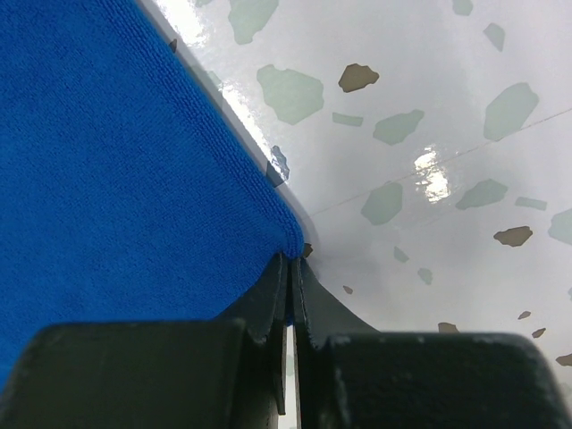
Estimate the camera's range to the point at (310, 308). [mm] Around 87 mm.
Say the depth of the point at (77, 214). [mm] Around 150 mm.
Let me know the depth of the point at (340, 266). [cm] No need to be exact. Around 15 cm.
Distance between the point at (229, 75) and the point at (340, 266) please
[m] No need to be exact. Around 0.09 m.
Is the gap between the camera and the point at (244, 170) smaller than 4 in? No.
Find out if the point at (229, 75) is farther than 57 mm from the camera Yes.
